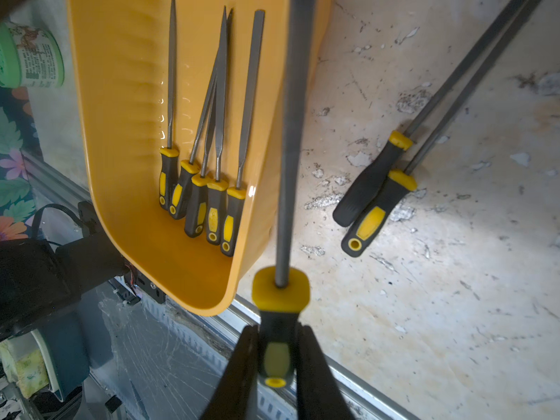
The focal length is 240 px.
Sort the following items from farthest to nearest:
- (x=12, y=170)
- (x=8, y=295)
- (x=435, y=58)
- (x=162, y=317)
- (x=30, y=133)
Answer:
(x=12, y=170) → (x=30, y=133) → (x=162, y=317) → (x=8, y=295) → (x=435, y=58)

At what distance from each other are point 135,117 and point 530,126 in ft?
0.849

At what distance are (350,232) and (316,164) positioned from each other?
49 millimetres

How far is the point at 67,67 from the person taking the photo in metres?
0.266

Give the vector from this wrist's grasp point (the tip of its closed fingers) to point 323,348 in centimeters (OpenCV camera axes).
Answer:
(3.9, 6.6, 12.0)

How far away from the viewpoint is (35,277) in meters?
0.230

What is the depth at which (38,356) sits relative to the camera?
1.576ft

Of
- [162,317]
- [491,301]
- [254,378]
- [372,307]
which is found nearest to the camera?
[254,378]

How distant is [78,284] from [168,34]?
27.7cm

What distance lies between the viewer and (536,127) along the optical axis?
11.5 cm

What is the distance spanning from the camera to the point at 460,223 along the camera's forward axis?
141mm

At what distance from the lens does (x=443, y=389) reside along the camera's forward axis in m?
0.176

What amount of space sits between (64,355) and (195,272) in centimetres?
57.7

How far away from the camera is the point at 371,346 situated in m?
0.193

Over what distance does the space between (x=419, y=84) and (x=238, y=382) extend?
0.150 meters

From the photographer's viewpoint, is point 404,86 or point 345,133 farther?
point 345,133

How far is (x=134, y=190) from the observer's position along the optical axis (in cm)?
22.1

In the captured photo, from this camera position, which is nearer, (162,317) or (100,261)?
(100,261)

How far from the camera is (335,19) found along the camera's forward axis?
0.446ft

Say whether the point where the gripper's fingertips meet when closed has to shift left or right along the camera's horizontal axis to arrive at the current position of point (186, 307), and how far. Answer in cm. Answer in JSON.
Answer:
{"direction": "left", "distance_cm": 6.9}

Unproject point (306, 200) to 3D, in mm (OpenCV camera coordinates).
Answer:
(19, -7, 179)

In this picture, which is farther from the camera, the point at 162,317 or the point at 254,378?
the point at 162,317

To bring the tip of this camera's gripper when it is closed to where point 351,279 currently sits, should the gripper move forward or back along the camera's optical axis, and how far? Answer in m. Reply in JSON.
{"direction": "forward", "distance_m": 0.087}

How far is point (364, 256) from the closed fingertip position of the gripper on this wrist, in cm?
10.0

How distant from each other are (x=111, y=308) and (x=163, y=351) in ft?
0.434

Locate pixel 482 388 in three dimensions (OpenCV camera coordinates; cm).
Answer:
(13.2, 11.0, 16.4)

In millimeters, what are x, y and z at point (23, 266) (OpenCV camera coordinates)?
(-263, 54, 226)
